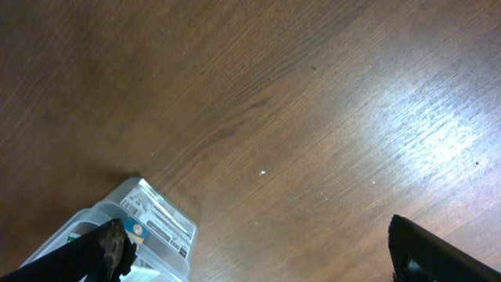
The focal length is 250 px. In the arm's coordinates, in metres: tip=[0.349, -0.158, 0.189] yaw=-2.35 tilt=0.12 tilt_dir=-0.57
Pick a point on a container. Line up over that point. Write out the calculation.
Container: pixel (160, 229)
Going straight down, the gripper lands at: (253, 117)
Offset right in the picture ≈ -0.097 m
Offset up in the picture ≈ -0.110 m
Picture right, in the arm's axes = (cos(yaw), sin(yaw)) = (cos(-2.35), sin(-2.35)) = (-0.703, -0.711)
Picture up, in the arm's axes = (-sin(yaw), cos(yaw)) = (0.711, -0.703)
Move = offset right × picture right + offset up × picture up = -0.097 × (-0.703, -0.711) + (-0.110) × (0.711, -0.703) = (-0.010, 0.146) m
Goal = tip + move = (0.349, -0.158) + (-0.010, 0.146) = (0.339, -0.012) m
Length of the move = √((-0.010)² + 0.146²) = 0.146 m
Lined up before the move (within 0.02 m)? 0.146 ≥ 0.02, so no
